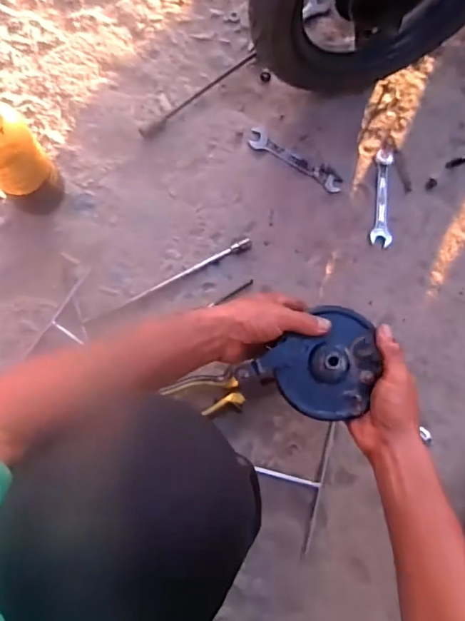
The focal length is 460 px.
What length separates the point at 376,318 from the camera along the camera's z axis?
2.271ft

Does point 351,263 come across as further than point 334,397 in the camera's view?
Yes

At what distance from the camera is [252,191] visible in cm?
70.1

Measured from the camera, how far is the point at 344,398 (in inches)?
20.21

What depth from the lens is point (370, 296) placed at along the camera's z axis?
2.278ft

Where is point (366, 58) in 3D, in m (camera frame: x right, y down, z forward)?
(0.203, -0.380, 0.704)

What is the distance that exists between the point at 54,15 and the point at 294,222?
506 millimetres

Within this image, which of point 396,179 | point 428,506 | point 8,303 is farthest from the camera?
point 396,179

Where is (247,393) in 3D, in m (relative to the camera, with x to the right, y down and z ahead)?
(0.020, 0.116, 0.649)

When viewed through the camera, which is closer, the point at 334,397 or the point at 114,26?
the point at 334,397

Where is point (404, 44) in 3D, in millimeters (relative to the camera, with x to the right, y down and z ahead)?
(256, -395, 691)

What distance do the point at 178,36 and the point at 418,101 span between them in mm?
401

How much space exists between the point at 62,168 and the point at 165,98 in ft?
0.625

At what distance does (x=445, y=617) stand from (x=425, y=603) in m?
0.018

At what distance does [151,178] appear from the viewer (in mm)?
698

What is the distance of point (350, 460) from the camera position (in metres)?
0.649

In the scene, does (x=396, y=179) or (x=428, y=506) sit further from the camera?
(x=396, y=179)

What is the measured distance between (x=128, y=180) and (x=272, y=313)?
34.6 cm

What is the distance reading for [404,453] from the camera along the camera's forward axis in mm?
456

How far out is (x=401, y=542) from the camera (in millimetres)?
428

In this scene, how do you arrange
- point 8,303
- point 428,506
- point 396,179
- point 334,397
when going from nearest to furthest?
point 428,506, point 334,397, point 8,303, point 396,179

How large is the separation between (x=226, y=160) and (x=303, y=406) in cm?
39.5

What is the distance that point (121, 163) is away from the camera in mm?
702
